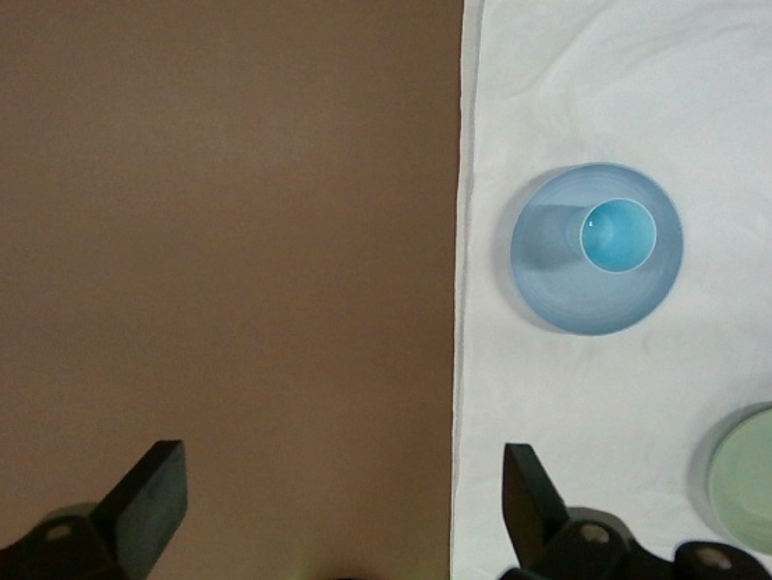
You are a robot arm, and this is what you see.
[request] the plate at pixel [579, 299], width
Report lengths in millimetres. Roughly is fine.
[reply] Side to side, the width of the plate at pixel [579, 299] is about 198 mm.
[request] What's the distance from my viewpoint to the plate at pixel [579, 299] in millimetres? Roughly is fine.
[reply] Seen from the camera, the plate at pixel [579, 299] lies at a depth of 631 mm.
